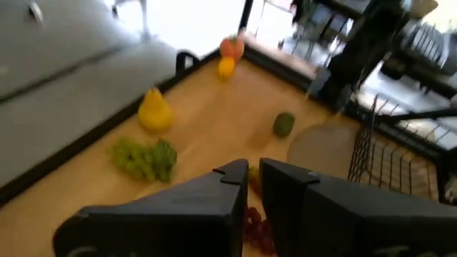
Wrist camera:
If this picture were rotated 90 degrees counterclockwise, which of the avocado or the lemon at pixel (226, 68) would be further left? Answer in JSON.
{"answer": "the lemon"}

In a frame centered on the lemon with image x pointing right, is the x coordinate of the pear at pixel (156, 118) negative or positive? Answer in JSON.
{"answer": "negative"}

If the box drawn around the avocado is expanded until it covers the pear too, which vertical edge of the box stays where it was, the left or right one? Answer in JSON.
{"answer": "right"}

